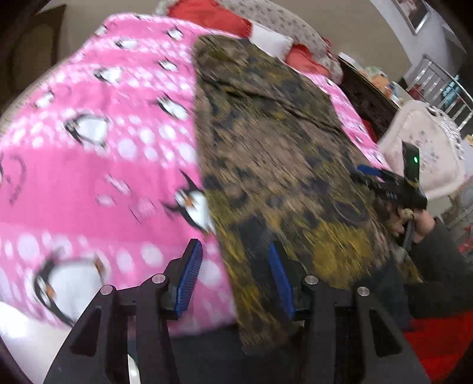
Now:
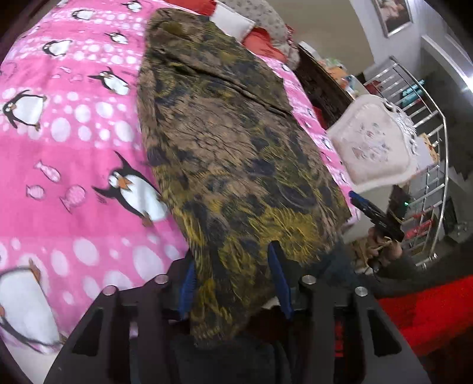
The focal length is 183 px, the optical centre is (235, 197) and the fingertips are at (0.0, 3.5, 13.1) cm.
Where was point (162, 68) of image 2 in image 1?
[216, 93]
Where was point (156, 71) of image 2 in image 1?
[210, 97]
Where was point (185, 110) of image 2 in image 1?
[242, 132]
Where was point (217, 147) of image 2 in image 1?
[274, 167]
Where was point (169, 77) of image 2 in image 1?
[223, 101]
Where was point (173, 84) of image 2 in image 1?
[228, 108]
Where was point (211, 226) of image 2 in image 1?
[269, 239]
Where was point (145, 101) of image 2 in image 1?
[202, 126]
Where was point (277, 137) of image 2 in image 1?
[330, 154]
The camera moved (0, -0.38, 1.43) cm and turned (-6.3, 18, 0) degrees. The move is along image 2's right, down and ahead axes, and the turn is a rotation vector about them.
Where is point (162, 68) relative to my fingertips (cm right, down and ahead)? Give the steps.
Same point in image 1: (216, 93)
Lens distortion: too large to triangulate
Estimated depth ≈ 19.8 cm
Right of the camera ≈ -10.5 cm
Down from the camera ≈ -18.7 cm
Offset = (right, down, depth) − fingertips = (-10.5, -18.7, 19.8) − (0.0, 3.5, 13.1) = (-10.5, -22.2, 6.7) cm
Between the fingers? no
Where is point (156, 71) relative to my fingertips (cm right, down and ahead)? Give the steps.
Same point in image 1: (210, 97)
Lens distortion: too large to triangulate
Estimated depth ≈ 18.7 cm
Right of the camera ≈ -10.8 cm
Down from the camera ≈ -17.1 cm
Offset = (right, down, depth) − fingertips = (-10.8, -17.1, 18.7) − (0.0, 3.5, 13.1) = (-10.8, -20.6, 5.6) cm
Between the fingers? no
